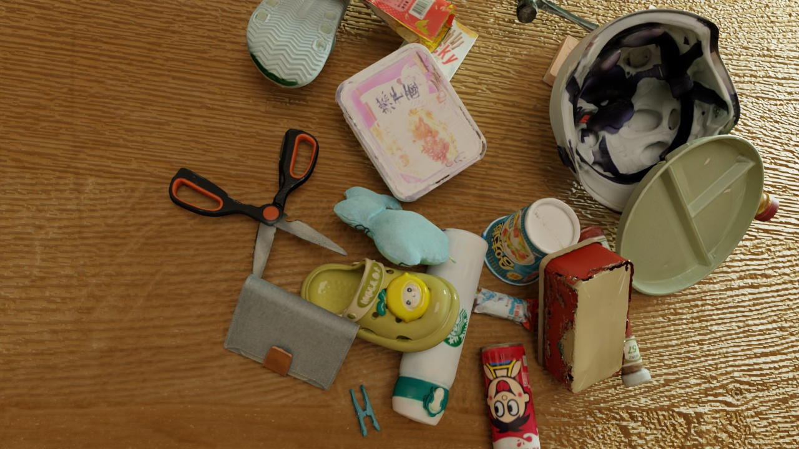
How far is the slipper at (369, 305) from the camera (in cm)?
63.1
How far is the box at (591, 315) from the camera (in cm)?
66.3
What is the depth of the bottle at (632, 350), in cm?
73.6
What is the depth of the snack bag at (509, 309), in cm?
72.3
